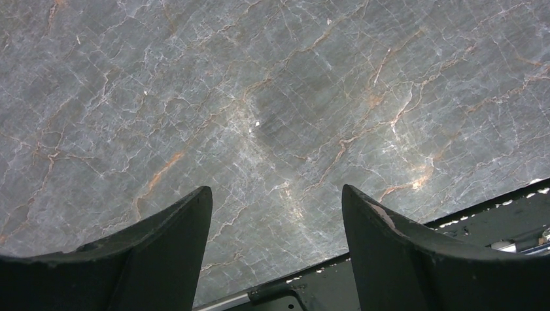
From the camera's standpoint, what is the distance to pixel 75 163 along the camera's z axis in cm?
28.4

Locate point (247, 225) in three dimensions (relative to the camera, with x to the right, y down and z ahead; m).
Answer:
(-0.028, 0.072, 0.290)

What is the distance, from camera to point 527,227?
0.886 ft

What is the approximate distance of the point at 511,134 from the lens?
249 millimetres

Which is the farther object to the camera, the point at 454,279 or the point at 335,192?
the point at 335,192

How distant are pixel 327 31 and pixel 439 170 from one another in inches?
6.50

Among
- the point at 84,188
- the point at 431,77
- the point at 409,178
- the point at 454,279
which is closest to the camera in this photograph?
the point at 454,279

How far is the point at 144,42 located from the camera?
0.816 ft

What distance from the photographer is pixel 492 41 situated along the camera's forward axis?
230 mm

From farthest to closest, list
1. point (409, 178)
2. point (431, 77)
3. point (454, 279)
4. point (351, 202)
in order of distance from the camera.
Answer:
point (409, 178), point (431, 77), point (351, 202), point (454, 279)

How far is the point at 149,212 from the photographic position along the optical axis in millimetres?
294

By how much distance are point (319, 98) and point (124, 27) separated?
0.596 ft

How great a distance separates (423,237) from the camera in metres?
0.079

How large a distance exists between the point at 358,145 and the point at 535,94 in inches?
6.13

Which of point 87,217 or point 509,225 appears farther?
point 87,217

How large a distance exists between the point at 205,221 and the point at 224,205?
0.504ft

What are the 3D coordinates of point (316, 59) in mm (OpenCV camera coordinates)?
(36, -83, 243)

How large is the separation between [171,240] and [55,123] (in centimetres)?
26.2

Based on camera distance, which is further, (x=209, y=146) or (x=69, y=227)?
(x=69, y=227)

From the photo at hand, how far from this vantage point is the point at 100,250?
7.0 centimetres

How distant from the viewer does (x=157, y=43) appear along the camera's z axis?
24.8 centimetres

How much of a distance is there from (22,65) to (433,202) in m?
0.408

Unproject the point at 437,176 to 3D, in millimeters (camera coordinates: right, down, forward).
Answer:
(154, 20, 264)
